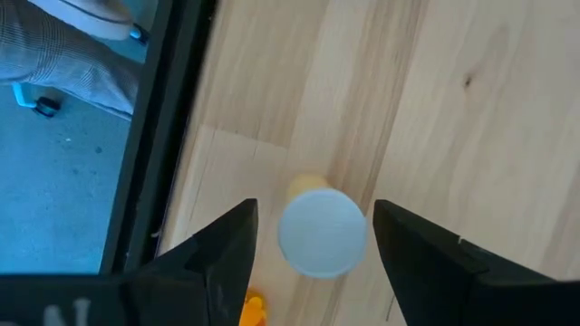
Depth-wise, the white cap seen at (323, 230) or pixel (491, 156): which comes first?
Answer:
the white cap seen at (323, 230)
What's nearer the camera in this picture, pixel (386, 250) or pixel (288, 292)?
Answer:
pixel (386, 250)
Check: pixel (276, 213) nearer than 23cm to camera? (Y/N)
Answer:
Y
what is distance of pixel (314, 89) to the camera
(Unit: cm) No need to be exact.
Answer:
15cm
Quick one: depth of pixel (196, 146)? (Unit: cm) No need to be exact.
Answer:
15cm
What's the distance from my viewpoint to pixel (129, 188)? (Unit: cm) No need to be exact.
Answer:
15cm
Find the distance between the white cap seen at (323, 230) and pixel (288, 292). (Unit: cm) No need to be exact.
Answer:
8cm
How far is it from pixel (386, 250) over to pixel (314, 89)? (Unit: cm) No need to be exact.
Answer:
8cm
